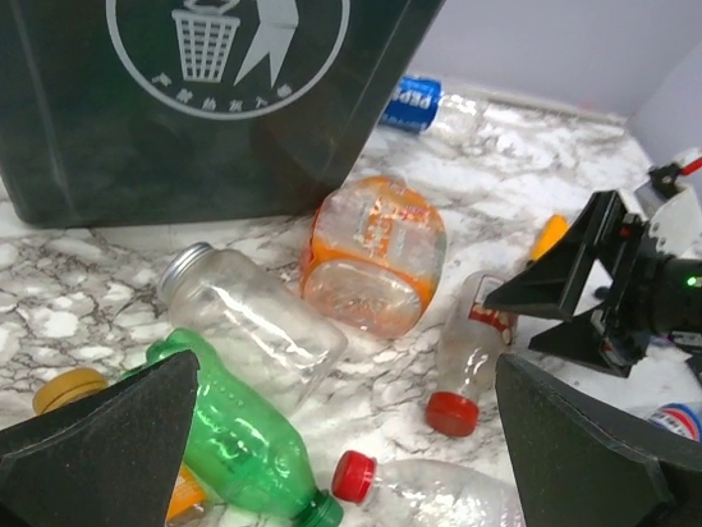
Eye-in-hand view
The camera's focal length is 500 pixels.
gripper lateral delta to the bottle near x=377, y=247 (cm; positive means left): -1.5
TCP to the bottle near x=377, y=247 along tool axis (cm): 22.7
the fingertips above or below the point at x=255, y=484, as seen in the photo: above
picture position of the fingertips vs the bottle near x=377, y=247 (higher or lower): lower
